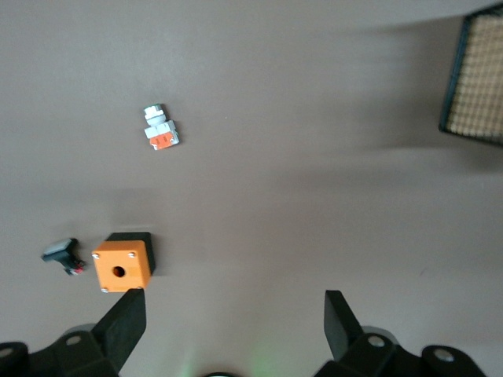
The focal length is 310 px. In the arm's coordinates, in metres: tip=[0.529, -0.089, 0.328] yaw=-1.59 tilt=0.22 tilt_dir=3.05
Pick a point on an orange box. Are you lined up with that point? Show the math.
Orange box: pixel (124, 263)
Spot straight below the gripper: (250, 167)
Offset right in the picture ~ -0.199 m
Offset up in the picture ~ -0.139 m
Picture right, in the arm's axes = (cos(yaw), sin(yaw)) = (cos(-1.59), sin(-1.59)) = (-0.019, -1.000)
Picture up, in the arm's axes = (-sin(yaw), cos(yaw)) = (1.000, -0.019)
Move = offset right * picture right + offset up * picture up = -0.199 * (-0.019, -1.000) + (-0.139) * (1.000, -0.019) = (-0.135, 0.202) m
New position = tip + move = (0.529, -0.089) + (-0.135, 0.202) = (0.394, 0.113) m
Length of the move = sqrt((-0.135)**2 + 0.202**2) = 0.243 m
Lined up (within 0.02 m)? 0.243 >= 0.02, so no
